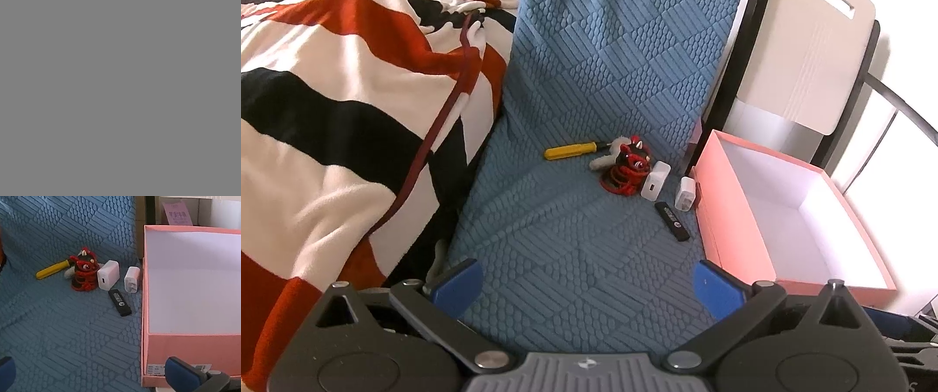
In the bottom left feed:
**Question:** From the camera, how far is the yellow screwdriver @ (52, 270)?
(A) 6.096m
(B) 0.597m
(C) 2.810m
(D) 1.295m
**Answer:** B

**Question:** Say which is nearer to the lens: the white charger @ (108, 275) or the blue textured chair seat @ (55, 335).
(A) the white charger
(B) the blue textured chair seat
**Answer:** B

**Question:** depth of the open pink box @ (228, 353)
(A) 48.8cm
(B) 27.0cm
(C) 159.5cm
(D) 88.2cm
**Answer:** B

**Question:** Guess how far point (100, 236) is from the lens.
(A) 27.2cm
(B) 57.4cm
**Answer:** B

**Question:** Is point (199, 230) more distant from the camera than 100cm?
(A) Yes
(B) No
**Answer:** B

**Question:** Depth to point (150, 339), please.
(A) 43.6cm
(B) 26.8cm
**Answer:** B

